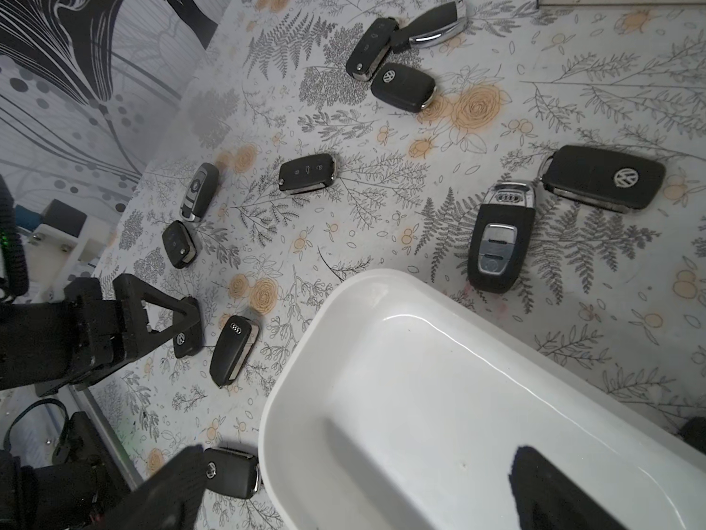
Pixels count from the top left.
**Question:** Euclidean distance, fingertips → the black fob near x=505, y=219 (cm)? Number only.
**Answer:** 19.8

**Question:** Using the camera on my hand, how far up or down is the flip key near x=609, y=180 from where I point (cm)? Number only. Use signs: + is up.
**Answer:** +5.2

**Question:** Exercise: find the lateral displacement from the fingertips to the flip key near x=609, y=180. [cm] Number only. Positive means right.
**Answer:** +16.3

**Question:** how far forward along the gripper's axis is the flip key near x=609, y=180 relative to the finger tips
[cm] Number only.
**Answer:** 15.3

